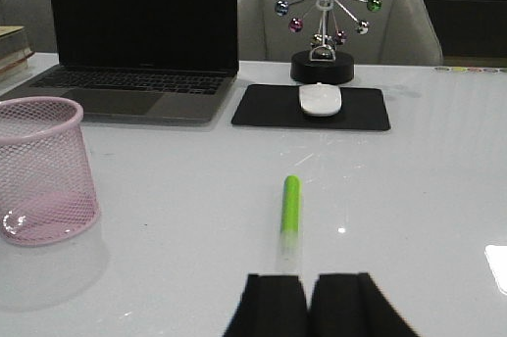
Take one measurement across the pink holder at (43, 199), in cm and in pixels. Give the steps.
Physical size ~ 12.9 cm
Opposite edges: (27, 98), (51, 242)
Apparent size = sqrt((51 - 27)**2 + (242 - 98)**2) = 146 px
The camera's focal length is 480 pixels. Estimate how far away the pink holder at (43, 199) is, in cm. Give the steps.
Distance = focal length * physical size / apparent size = 480 * 12.9 / 146 = 42.4 cm
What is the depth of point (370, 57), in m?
0.99
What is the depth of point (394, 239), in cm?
41.8
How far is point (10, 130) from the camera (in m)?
0.42
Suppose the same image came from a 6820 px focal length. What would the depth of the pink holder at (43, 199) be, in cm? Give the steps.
Distance = focal length * physical size / apparent size = 6820 * 12.9 / 146 = 602.6 cm
